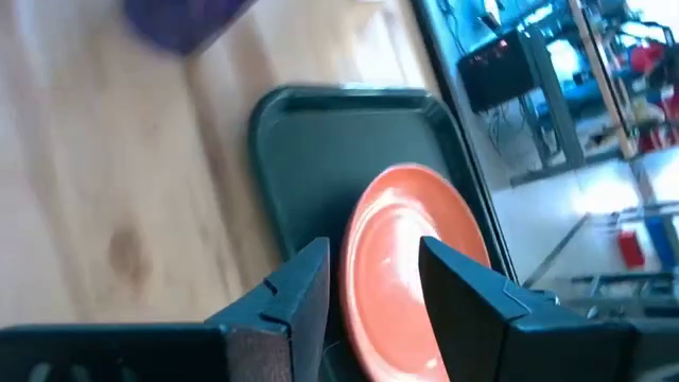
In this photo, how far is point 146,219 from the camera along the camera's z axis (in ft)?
0.72

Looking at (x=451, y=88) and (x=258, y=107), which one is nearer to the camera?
(x=258, y=107)

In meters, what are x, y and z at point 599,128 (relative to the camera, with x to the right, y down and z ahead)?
(2.313, -0.572, 3.102)

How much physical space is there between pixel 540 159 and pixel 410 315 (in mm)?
3641

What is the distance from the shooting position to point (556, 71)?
9.527ft

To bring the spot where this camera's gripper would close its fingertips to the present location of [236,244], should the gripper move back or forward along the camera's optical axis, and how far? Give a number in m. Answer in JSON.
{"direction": "forward", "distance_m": 0.149}

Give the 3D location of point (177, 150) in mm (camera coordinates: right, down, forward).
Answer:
(-121, -30, 246)

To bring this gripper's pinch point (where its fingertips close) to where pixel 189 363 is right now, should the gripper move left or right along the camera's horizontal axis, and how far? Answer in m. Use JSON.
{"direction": "left", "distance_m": 0.026}

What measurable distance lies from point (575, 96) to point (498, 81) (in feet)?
2.63

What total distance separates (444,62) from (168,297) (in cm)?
52.3

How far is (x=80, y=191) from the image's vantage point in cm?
20.0

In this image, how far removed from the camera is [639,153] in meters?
2.91

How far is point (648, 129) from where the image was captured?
2.89 metres

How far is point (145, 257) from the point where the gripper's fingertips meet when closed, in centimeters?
17.5

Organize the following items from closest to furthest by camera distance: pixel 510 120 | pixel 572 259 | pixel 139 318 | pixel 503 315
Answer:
pixel 503 315 → pixel 139 318 → pixel 510 120 → pixel 572 259

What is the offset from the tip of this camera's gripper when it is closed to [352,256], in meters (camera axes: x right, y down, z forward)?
(-0.005, 0.042, 0.210)

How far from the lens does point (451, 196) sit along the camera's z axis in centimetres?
42.4

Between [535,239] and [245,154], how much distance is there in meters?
3.45

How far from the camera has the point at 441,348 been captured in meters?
0.09

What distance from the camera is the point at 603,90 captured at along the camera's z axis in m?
2.87

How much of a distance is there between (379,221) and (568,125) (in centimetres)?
331.6

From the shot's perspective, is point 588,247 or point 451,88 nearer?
point 451,88

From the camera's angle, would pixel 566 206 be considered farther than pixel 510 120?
Yes

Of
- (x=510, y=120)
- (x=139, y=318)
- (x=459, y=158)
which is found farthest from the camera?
(x=510, y=120)

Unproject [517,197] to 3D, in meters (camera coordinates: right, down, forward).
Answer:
(1.568, 0.058, 3.140)

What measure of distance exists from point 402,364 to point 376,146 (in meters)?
0.23

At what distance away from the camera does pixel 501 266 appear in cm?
50.3
